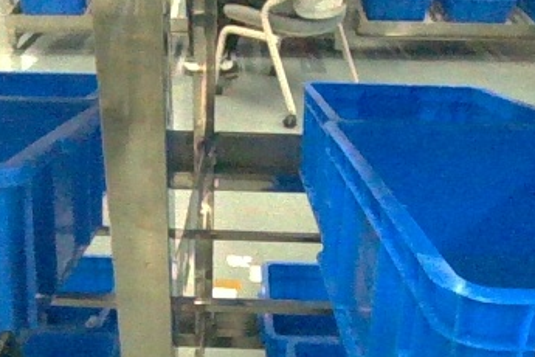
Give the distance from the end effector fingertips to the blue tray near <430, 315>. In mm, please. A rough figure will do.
256 mm.

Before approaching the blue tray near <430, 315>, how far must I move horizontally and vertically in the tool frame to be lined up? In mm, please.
Right 100 mm; down 147 mm.

